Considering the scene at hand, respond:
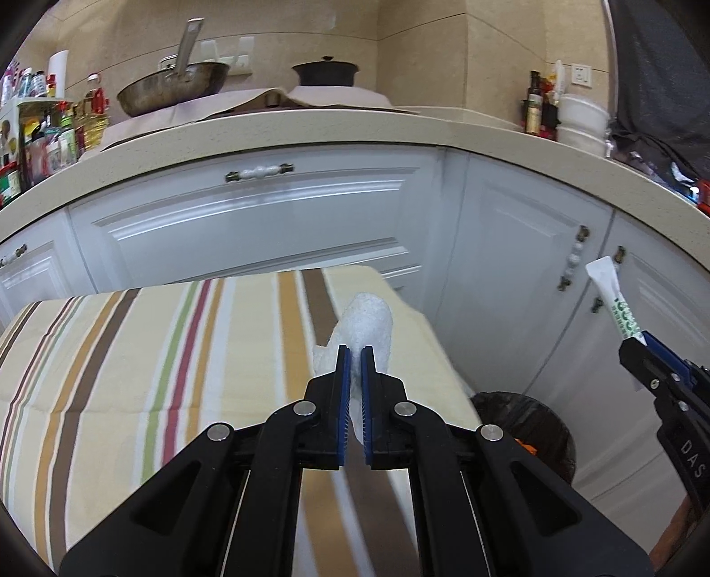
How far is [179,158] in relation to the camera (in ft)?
1.117

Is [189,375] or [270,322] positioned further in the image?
[270,322]

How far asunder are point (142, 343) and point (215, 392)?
0.429ft

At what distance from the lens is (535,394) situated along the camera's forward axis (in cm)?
47.9

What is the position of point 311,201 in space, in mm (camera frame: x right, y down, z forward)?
(-83, -166, 507)

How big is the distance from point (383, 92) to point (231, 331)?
1.044 meters

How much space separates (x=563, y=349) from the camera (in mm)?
406

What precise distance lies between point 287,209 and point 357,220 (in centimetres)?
15.7

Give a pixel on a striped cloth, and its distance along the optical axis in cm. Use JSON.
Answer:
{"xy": [131, 356], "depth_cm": 22.6}

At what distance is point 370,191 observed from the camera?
1.801 ft

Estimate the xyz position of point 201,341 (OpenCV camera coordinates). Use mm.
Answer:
(-163, 57, 258)

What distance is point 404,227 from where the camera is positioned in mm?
642

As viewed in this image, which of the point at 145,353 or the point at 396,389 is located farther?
the point at 145,353

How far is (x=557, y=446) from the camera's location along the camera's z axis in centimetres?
36.5

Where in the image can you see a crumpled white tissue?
(365, 320)

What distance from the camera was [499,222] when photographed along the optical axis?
19.65 inches

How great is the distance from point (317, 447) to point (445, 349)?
78.2 centimetres

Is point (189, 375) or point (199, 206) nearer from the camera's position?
point (189, 375)

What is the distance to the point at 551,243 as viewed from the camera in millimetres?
394
